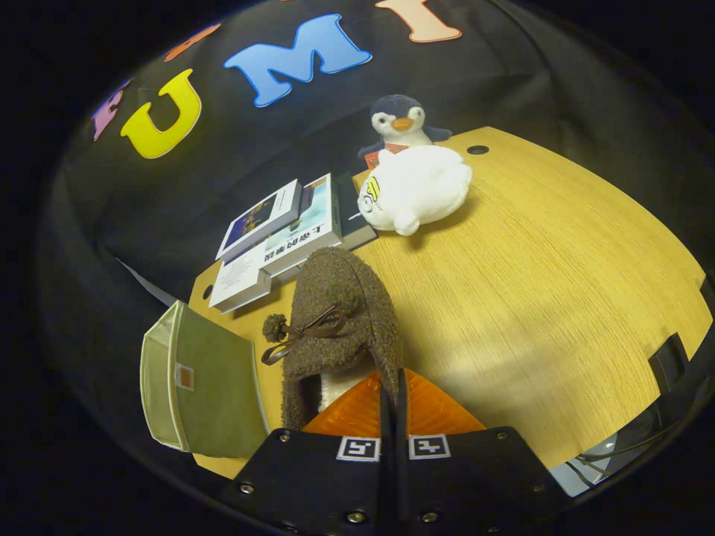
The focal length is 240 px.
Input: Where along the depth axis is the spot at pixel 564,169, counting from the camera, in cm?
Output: From the viewpoint of this photo, the spot at pixel 564,169 is 31.1 cm away.
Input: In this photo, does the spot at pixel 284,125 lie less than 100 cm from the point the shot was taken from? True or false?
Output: True
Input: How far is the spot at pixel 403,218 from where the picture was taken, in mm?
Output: From the lens, the spot at pixel 403,218 is about 347 mm away.
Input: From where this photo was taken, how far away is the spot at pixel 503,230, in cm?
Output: Looking through the camera, the spot at pixel 503,230 is about 31.1 cm away.
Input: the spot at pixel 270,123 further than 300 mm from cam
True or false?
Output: True
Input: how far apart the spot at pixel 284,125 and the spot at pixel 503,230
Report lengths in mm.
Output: The 3D distance between the spot at pixel 284,125 and the spot at pixel 503,230 comes to 661 mm.
